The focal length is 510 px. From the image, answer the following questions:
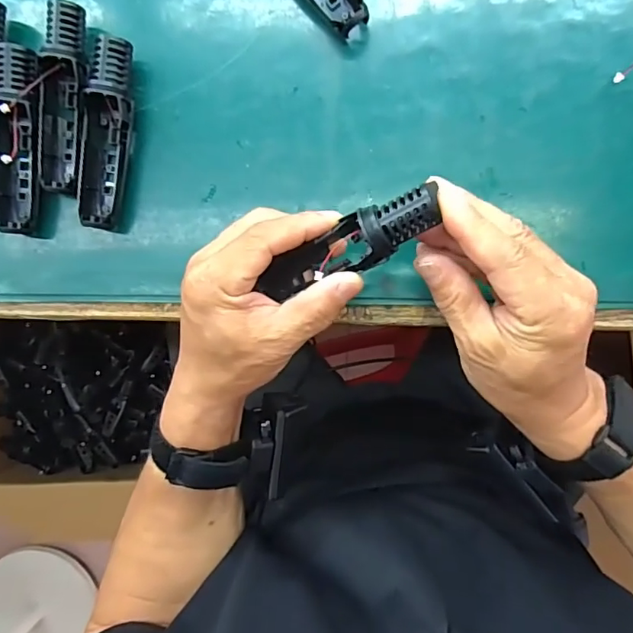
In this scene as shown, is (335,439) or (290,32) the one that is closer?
(290,32)

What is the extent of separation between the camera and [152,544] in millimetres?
336

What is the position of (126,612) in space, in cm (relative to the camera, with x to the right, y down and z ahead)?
(-12.4, 19.3, 33.9)

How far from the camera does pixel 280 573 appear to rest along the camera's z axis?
31.0 cm

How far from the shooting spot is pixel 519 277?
0.801 feet

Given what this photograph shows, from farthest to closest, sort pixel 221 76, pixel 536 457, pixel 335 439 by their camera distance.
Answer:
pixel 335 439 > pixel 221 76 > pixel 536 457

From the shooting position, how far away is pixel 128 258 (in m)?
0.362

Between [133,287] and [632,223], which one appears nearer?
[632,223]

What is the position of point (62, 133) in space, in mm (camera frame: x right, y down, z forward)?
(-175, -127, 354)

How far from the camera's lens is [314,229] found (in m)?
0.280

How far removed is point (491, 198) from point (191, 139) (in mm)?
207

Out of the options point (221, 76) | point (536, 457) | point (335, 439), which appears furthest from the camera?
point (335, 439)

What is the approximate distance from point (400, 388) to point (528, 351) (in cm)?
31.0

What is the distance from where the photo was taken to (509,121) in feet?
1.075

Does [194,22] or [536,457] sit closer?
[536,457]

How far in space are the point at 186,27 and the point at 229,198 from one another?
0.393ft

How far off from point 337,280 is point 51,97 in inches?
9.42

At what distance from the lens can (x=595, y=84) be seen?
12.59 inches

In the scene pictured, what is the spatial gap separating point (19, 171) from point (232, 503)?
0.900 ft

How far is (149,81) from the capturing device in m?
0.356

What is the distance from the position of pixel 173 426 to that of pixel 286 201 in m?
0.165

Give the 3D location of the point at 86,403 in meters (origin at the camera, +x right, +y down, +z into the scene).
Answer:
(-0.401, 0.150, 0.901)

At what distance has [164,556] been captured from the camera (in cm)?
33.4
